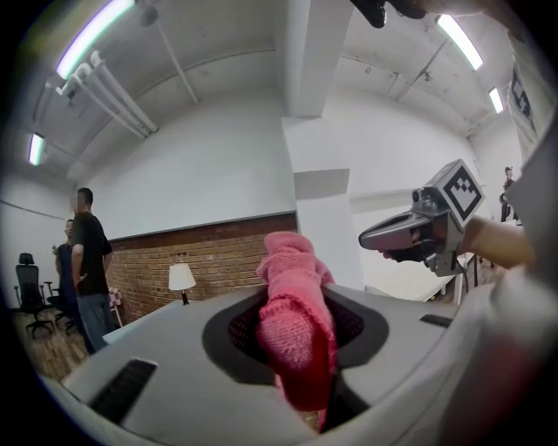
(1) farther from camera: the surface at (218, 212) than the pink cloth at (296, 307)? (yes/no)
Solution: yes
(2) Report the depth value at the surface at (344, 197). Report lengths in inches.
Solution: 36.2
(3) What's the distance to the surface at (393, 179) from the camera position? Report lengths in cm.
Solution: 104.2
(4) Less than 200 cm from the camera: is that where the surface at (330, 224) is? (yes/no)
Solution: yes
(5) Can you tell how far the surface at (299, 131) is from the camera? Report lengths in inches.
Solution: 33.0
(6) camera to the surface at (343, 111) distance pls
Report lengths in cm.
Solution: 113.6
